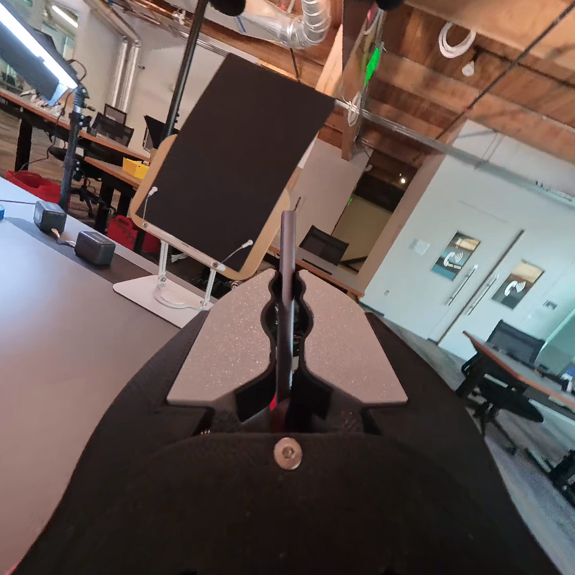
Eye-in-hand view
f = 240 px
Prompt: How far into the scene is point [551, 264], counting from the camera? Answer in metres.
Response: 3.95 metres

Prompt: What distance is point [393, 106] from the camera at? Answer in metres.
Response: 4.37 metres

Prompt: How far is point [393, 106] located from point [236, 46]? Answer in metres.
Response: 2.97 metres

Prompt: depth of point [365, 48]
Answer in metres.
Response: 2.66 metres

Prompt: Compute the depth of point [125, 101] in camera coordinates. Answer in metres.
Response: 4.68 metres

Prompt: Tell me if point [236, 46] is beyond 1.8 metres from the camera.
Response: Yes

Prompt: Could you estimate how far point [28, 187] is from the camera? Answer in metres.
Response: 2.10 metres

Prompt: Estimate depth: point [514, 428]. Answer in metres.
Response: 2.67 metres

